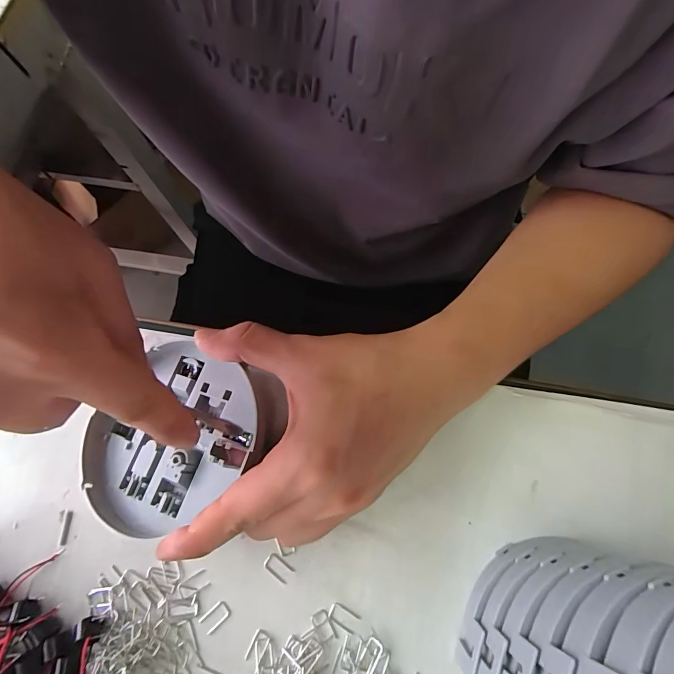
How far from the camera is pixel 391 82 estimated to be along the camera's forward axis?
0.174m

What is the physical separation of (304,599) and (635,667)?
14.6cm

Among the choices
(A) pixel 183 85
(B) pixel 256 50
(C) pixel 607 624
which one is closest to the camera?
(C) pixel 607 624

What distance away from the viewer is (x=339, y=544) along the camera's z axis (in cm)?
21.0

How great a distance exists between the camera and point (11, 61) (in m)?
0.362

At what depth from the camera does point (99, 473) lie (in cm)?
21.0

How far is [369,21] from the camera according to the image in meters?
0.154

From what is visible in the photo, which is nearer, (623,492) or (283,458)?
(283,458)

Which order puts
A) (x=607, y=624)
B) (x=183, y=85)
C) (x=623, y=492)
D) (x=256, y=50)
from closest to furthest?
1. (x=607, y=624)
2. (x=256, y=50)
3. (x=623, y=492)
4. (x=183, y=85)

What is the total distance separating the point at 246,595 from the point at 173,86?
305 mm

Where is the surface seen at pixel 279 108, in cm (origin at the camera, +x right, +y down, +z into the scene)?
(-3.4, -13.5, 22.1)

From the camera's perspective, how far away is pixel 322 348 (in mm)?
188

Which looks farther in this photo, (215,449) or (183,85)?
(183,85)

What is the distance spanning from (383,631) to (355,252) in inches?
10.95

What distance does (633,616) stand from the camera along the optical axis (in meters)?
0.128

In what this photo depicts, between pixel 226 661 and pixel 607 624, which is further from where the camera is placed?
pixel 226 661

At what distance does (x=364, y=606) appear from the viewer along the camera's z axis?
20.1cm

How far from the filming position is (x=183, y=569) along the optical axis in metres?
0.210

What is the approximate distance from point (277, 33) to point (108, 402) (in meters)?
0.187

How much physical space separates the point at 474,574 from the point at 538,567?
0.040 meters

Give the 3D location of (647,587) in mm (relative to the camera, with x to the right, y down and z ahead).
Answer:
(113, 91, 136)

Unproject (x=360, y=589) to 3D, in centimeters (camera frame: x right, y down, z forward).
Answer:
(1.3, 13.7, 20.3)

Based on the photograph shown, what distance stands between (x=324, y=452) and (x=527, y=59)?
18.9cm
